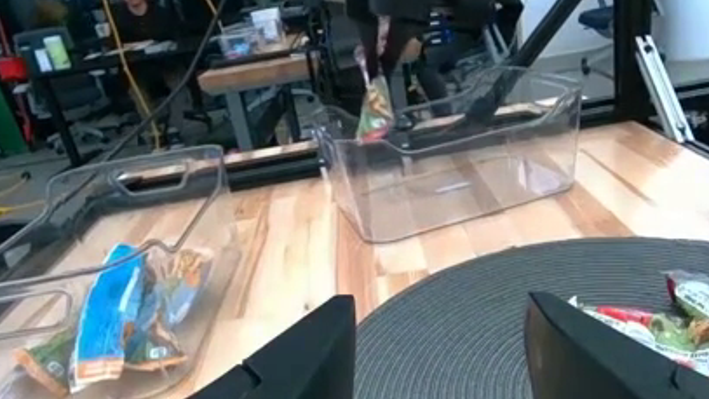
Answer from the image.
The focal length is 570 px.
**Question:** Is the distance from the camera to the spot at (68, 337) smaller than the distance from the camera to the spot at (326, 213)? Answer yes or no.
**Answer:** yes

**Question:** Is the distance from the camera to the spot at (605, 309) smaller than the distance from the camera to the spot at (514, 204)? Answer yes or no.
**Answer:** yes

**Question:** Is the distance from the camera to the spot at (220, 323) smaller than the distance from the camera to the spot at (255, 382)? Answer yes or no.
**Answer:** no

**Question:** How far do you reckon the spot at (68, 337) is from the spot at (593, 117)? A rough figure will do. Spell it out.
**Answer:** sixty-six centimetres

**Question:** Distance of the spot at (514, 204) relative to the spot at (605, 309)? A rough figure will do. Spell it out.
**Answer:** twenty-two centimetres

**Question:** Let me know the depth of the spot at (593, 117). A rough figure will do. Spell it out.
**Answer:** seventy-five centimetres

